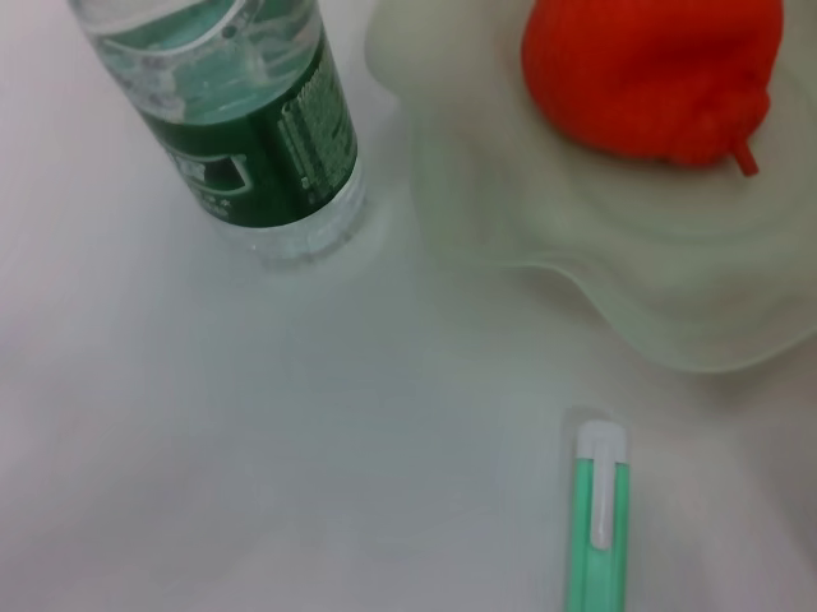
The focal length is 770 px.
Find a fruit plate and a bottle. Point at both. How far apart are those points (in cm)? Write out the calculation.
Fruit plate: at (696, 260), depth: about 26.0 cm
Bottle: at (231, 79), depth: about 19.8 cm
Difference in the image plane: about 14.7 cm
Depth difference = 26.0 - 19.8 = 6.2 cm
Distance = sqrt(difference in the image plane^2 + depth difference^2) = sqrt(14.7^2 + 6.2^2) = 16.0 cm
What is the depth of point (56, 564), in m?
0.24
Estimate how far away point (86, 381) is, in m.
0.27
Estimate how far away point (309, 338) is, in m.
0.27
